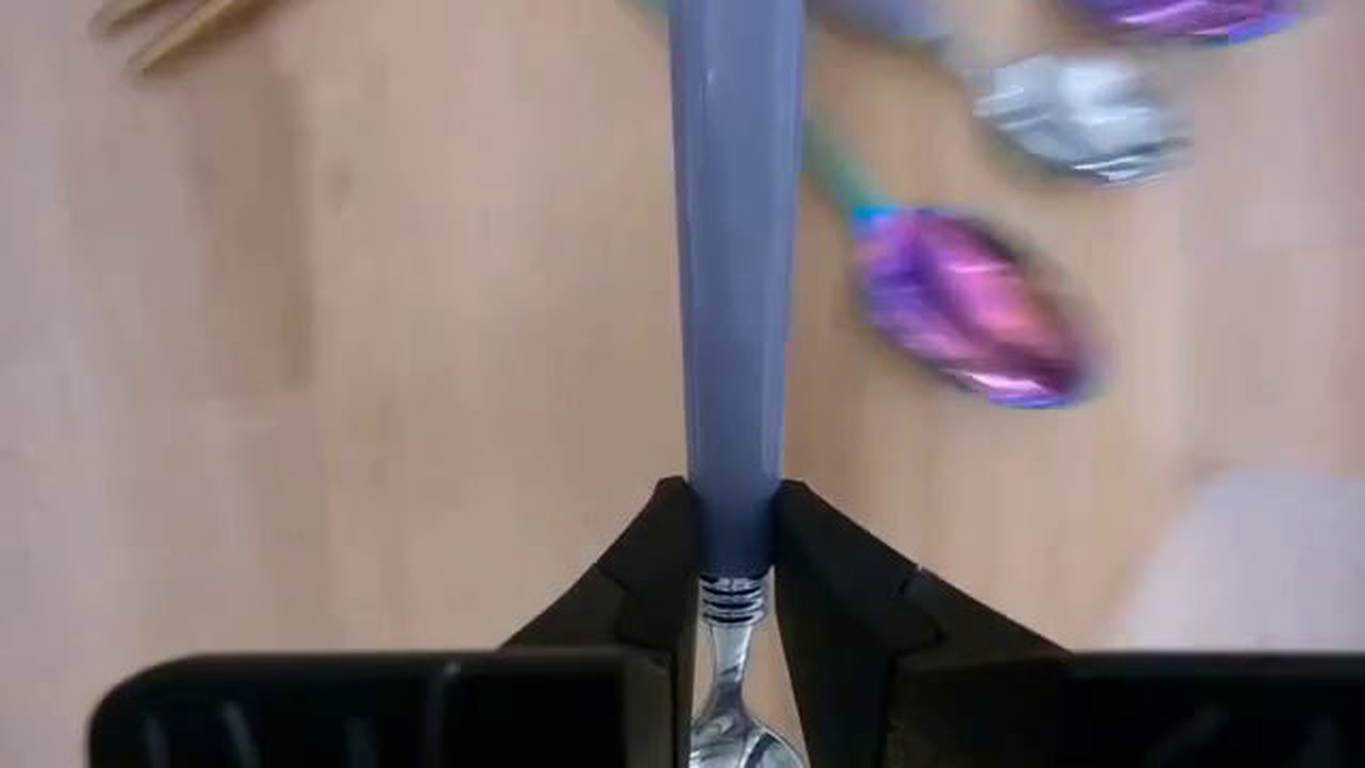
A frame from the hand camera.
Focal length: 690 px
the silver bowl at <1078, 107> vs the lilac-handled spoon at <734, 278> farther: silver bowl
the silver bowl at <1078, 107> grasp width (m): 0.037
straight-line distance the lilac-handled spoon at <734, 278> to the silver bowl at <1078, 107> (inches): 7.4
